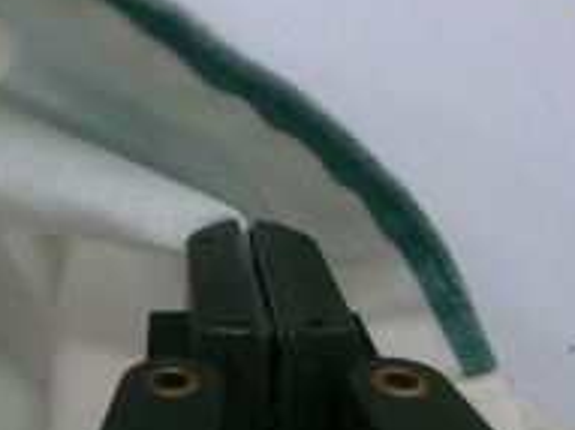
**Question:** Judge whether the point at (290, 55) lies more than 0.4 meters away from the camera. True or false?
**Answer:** false

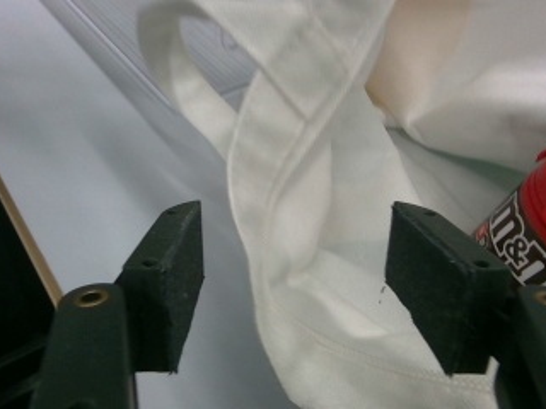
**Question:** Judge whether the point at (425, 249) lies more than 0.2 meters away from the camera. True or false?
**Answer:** false

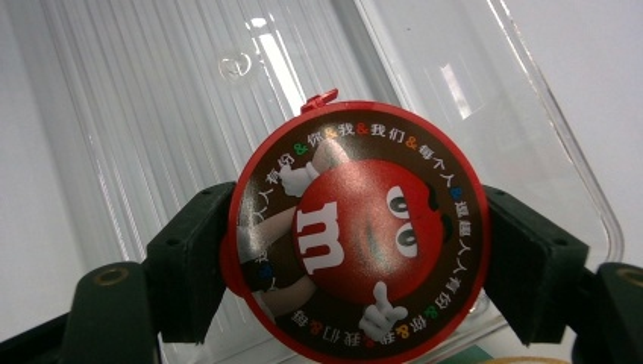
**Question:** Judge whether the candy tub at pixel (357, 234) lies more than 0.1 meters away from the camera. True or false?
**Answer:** false

